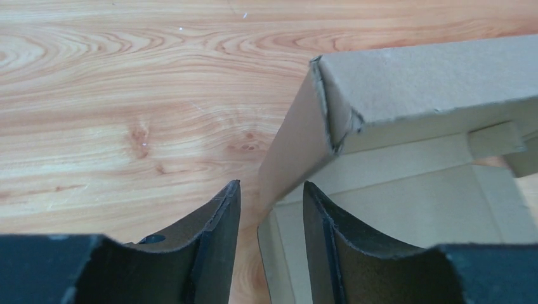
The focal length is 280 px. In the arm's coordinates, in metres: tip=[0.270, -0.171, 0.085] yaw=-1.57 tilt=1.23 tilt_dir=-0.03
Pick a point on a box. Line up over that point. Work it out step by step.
Box: at (408, 111)
Spot straight below the gripper: (265, 200)
Offset right in the picture ≈ 0.036 m
Offset up in the picture ≈ 0.009 m
Picture right, in the arm's axes = (cos(yaw), sin(yaw)) = (cos(-1.57), sin(-1.57)) = (0.001, -1.000)
Picture up, in the arm's axes = (-sin(yaw), cos(yaw)) = (1.000, 0.001)
Move = offset right × picture right + offset up × picture up = 0.036 × (0.001, -1.000) + 0.009 × (1.000, 0.001) = (0.009, -0.036) m
Target = tip + move = (0.270, -0.171) + (0.009, -0.036) = (0.279, -0.207) m
Length of the move = √(0.009² + (-0.036)²) = 0.037 m
Already lined up (within 0.02 m)? 0.037 ≥ 0.02, so no
